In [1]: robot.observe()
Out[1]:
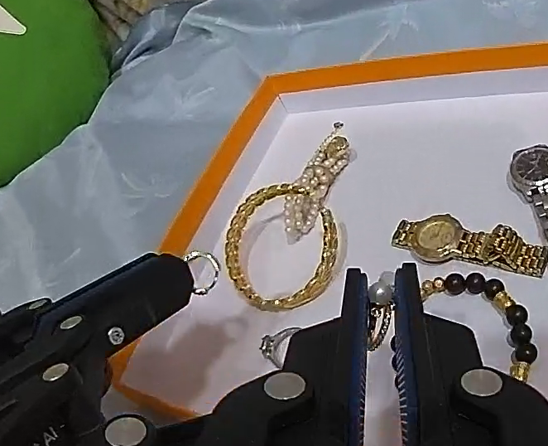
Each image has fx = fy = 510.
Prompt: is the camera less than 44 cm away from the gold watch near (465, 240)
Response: Yep

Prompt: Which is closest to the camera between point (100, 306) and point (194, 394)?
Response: point (100, 306)

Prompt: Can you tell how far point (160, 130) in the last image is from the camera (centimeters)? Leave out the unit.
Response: 38.1

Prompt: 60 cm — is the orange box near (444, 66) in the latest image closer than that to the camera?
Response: Yep

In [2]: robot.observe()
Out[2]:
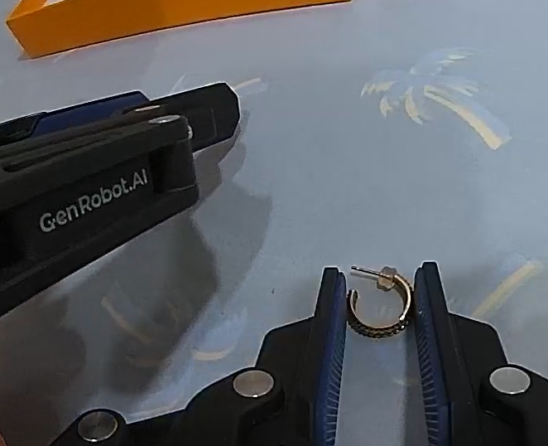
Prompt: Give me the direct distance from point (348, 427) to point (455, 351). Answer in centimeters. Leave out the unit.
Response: 4.2

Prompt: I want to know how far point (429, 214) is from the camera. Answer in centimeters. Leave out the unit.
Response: 13.9

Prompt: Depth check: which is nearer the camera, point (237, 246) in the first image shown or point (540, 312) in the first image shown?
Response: point (540, 312) in the first image shown

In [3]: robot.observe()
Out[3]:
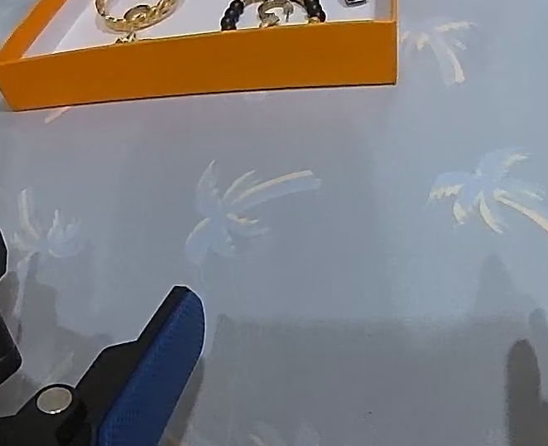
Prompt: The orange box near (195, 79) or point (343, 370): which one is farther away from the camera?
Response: orange box near (195, 79)

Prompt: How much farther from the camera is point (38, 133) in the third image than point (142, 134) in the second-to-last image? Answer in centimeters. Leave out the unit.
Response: 14.0

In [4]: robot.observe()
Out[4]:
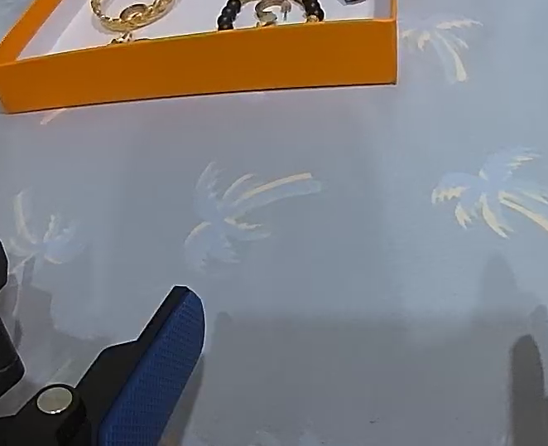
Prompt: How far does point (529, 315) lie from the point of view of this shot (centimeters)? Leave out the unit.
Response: 12.9

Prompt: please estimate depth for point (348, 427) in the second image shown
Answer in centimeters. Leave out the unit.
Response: 11.5

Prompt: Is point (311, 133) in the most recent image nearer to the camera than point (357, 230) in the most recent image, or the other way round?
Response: point (357, 230) in the most recent image

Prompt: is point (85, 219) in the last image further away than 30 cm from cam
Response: Nope

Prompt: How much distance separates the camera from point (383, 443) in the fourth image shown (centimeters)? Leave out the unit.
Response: 12.0

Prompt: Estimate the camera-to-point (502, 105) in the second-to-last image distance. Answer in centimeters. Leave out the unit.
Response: 18.4

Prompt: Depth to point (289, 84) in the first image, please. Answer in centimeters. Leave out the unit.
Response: 31.0

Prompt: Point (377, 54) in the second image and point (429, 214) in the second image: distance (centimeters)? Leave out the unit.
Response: 7.6

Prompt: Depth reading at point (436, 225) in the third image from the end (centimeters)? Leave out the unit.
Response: 13.5

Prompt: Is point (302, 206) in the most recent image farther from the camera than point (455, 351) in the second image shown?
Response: Yep

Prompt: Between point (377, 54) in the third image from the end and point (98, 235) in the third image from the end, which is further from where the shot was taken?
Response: point (377, 54) in the third image from the end

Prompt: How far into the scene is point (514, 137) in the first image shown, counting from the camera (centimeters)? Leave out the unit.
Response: 22.8

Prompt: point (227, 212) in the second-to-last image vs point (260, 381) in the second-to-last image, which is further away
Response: point (227, 212) in the second-to-last image

